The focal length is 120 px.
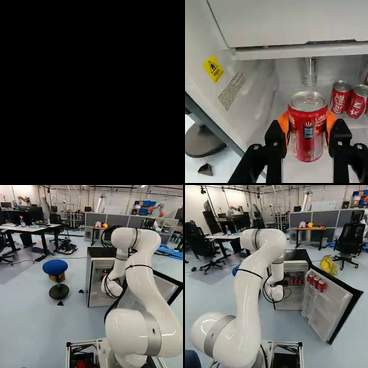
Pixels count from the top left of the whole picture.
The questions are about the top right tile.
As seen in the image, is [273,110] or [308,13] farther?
[273,110]

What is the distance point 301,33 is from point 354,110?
0.277 meters

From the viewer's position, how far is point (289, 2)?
0.155 meters

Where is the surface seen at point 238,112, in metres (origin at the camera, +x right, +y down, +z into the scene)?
(-0.070, 0.041, 0.253)

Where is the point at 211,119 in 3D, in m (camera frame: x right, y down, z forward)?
(-0.096, 0.043, 0.212)

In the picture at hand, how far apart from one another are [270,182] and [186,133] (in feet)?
3.089

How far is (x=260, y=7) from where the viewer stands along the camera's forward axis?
0.166m

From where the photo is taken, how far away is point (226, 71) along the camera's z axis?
0.729 feet

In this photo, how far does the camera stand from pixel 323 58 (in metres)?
0.469

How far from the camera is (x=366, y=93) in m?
0.279

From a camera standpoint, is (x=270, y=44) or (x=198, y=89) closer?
(x=198, y=89)

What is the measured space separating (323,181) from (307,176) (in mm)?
82

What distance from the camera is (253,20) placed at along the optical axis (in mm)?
178

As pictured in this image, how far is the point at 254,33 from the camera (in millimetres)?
191

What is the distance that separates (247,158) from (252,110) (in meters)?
0.196

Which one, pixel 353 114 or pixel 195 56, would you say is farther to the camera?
pixel 353 114

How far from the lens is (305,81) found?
507mm
